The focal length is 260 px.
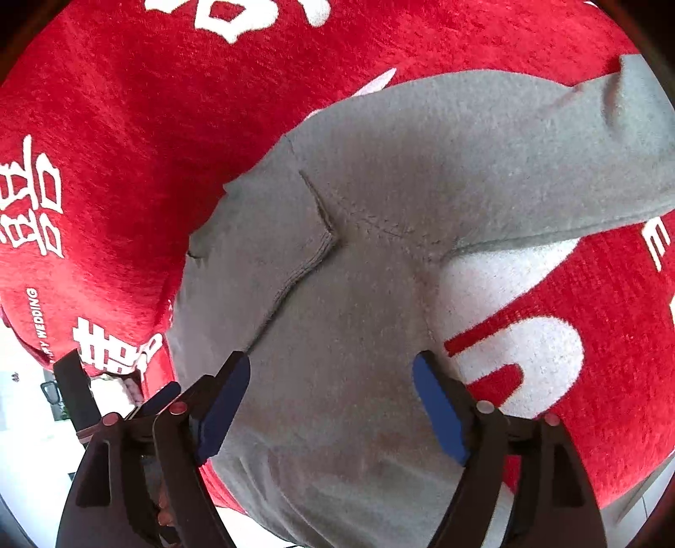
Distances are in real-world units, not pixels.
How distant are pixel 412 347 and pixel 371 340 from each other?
0.097 ft

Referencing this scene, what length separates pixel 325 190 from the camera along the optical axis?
8.19 inches

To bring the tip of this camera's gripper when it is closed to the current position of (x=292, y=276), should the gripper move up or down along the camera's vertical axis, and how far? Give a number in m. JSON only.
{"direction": "up", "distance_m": 0.045}

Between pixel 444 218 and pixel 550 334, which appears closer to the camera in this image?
pixel 550 334

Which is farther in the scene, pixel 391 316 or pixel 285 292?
pixel 285 292

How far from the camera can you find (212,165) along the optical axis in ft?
0.911

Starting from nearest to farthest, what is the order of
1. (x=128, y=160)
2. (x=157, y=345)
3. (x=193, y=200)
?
1. (x=128, y=160)
2. (x=193, y=200)
3. (x=157, y=345)

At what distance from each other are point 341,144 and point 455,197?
0.347 ft

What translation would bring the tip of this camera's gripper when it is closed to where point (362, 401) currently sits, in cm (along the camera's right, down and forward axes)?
(1.9, 4.3, 4.0)

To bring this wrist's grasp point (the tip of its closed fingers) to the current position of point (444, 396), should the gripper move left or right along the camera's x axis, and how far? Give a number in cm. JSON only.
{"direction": "right", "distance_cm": 3.9}

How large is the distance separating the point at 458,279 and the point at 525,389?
0.256ft

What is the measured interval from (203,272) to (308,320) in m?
0.216

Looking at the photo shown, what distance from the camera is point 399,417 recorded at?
14.9cm

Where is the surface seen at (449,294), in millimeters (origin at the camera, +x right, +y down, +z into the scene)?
(68, 5, 142)

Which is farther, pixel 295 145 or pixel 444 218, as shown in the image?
pixel 295 145

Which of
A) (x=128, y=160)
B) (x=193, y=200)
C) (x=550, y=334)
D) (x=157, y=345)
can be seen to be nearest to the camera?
(x=550, y=334)

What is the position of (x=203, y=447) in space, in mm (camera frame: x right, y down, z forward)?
(-41, 51, 63)

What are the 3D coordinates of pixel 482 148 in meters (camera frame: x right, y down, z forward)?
(0.088, -0.082, 0.119)

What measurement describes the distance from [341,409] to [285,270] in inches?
4.93

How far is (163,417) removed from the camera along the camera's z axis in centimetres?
6.4

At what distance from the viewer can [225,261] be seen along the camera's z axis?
301mm

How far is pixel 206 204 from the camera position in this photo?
1.068 ft

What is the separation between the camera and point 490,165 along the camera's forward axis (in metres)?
0.119

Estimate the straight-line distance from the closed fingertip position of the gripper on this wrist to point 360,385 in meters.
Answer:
0.056

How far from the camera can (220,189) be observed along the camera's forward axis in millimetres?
314

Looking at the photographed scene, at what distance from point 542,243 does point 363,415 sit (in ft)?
0.519

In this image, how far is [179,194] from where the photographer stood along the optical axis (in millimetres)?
293
